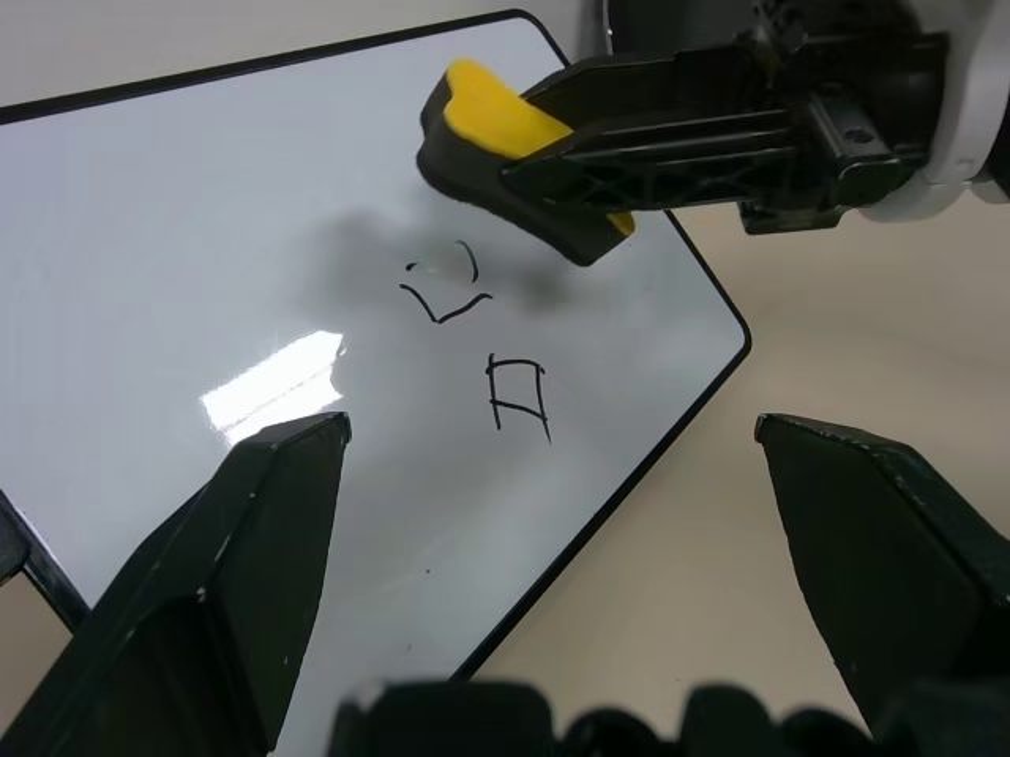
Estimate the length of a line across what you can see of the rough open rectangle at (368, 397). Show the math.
Real span ≈ 20.5 cm
Edge pixels: (151, 84), (520, 617)
Span in the image = √((520 − 151)² + (617 − 84)²) = 648 px
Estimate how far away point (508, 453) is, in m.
0.22
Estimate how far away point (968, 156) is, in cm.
14.9
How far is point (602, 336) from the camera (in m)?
0.26
